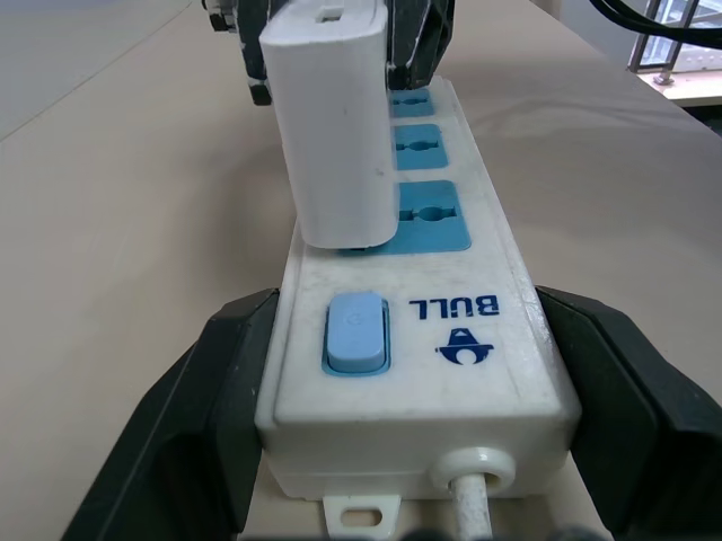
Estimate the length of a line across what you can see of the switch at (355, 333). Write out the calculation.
Real span ~ 1.1 cm
Edges: (327, 333), (385, 333)
Apparent span = 385 - 327 = 58 px
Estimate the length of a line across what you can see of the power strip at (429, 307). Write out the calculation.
Real span ~ 5.9 cm
Edges: (265, 371), (526, 270)
Apparent span = sqrt((526 - 265)**2 + (371 - 270)**2) = 280 px
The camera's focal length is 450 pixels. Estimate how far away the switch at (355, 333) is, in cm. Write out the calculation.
Distance from the camera = focal length * real span / apparent span = 450 * 1.1 / 58 = 8.5 cm
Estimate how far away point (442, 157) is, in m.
0.14
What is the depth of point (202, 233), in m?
0.17
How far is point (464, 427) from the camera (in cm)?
7.6
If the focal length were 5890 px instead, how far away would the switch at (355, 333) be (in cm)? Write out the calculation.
Distance from the camera = focal length * real span / apparent span = 5890 * 1.1 / 58 = 111.7 cm
